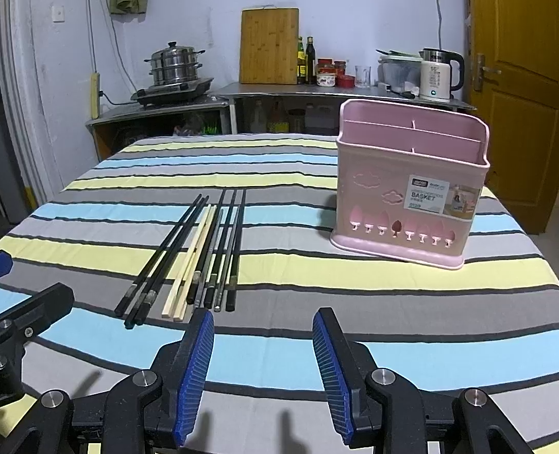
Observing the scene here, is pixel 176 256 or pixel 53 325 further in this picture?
pixel 176 256

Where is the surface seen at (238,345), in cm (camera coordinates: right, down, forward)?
(-2.9, 8.6, 21.9)

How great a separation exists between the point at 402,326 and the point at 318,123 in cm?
152.0

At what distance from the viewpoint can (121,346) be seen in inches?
8.48

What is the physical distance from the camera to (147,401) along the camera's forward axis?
6.6 centimetres

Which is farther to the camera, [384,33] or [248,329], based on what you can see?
[384,33]

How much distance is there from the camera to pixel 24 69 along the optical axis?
2.901ft

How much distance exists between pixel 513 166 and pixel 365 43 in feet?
3.423

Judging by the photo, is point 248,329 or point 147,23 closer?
point 248,329

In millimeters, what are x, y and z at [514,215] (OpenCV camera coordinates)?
(1415, -80, 1518)

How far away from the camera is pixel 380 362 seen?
0.200 metres

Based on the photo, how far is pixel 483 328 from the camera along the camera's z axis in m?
0.216

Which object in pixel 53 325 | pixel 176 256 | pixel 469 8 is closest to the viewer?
pixel 53 325

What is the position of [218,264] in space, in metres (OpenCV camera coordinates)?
(-0.059, 0.036, 0.301)

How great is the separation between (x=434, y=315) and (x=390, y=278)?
5.7 cm

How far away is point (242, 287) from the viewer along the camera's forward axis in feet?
0.896

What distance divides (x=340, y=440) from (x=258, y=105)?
159.3 cm

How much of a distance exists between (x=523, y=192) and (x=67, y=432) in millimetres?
2045

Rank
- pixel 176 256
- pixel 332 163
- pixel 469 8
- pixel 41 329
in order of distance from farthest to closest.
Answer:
pixel 469 8 > pixel 332 163 > pixel 176 256 > pixel 41 329

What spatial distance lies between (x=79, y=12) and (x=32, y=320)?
5.516 ft

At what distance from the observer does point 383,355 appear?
0.676 feet

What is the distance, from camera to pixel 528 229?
5.101ft

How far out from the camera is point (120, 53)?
4.815ft
